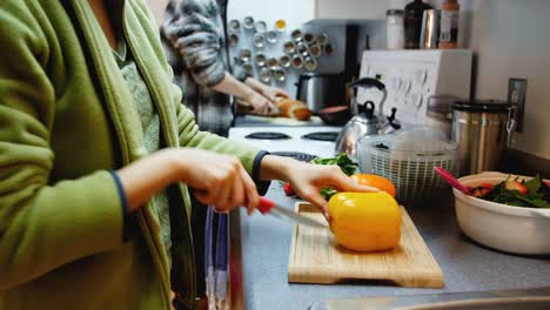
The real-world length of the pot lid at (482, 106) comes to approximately 118 mm.
